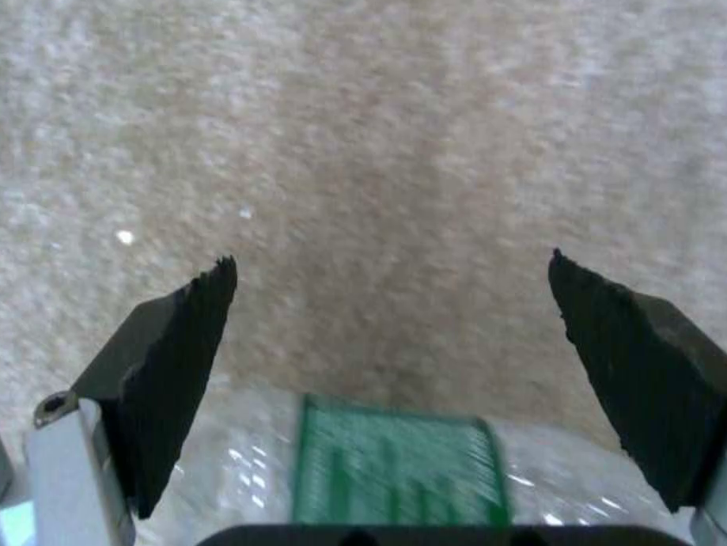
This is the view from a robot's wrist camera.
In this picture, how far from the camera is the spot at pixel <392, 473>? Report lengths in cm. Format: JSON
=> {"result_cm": 16.2}
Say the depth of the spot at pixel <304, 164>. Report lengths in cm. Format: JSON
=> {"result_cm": 16.4}
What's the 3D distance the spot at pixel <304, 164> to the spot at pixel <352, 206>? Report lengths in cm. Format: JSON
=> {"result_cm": 2.4}
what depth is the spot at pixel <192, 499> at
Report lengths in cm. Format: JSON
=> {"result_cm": 16.6}
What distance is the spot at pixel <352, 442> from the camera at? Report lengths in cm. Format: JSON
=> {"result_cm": 16.8}
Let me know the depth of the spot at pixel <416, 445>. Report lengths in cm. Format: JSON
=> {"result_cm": 16.8}
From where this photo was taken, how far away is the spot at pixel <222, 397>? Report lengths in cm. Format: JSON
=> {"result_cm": 17.2}
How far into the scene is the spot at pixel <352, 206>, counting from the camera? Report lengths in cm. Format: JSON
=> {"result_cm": 16.7}
